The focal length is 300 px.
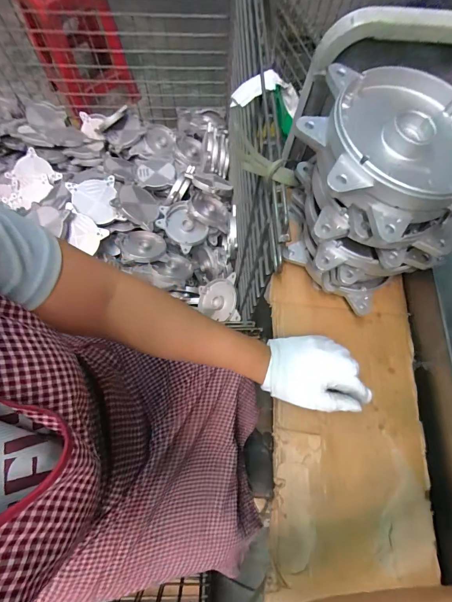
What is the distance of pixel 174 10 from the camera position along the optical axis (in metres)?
0.953

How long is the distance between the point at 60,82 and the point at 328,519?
1.484 meters

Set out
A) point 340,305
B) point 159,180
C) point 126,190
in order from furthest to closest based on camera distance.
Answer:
point 159,180
point 126,190
point 340,305

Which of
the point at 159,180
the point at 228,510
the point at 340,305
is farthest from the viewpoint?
the point at 159,180

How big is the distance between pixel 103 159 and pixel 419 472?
128.9 centimetres

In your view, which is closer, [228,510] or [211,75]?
[228,510]

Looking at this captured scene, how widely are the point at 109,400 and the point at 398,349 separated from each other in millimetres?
416

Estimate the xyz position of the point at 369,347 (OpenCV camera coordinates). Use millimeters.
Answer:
(205, 67, 429)

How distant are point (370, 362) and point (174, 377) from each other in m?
0.304

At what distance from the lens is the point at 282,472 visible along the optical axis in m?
0.361

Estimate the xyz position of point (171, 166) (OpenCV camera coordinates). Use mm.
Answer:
(-199, -486, 1128)

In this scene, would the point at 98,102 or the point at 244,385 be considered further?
the point at 98,102

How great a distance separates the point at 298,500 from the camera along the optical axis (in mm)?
353

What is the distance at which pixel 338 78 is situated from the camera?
0.993 feet

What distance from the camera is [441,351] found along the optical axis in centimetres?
40.6

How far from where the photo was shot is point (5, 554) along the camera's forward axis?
0.173m

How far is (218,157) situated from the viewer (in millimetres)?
1114

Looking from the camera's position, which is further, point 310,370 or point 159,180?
point 159,180

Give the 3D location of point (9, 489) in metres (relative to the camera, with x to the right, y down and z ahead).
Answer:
(-0.147, 0.128, 0.194)

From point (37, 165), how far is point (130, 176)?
0.330m

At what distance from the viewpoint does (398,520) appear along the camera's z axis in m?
0.357

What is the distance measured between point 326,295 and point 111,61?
3.705ft

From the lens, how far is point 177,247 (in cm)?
102.6
